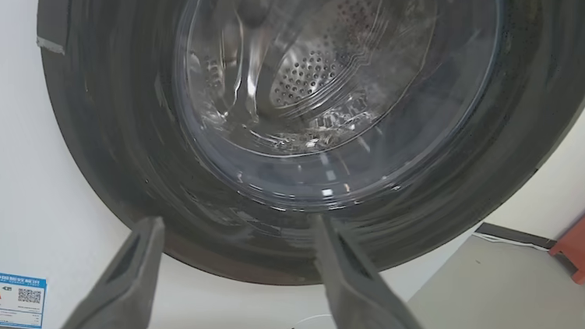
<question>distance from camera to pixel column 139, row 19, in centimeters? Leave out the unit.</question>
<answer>27.9</answer>
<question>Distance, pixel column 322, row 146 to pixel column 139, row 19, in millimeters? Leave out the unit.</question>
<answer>233</answer>
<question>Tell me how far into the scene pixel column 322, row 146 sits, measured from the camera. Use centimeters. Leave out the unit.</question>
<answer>43.2</answer>
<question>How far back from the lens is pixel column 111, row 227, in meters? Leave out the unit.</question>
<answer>0.390</answer>
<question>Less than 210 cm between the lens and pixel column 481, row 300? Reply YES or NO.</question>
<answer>YES.</answer>
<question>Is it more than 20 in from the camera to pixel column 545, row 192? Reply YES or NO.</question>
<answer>YES.</answer>
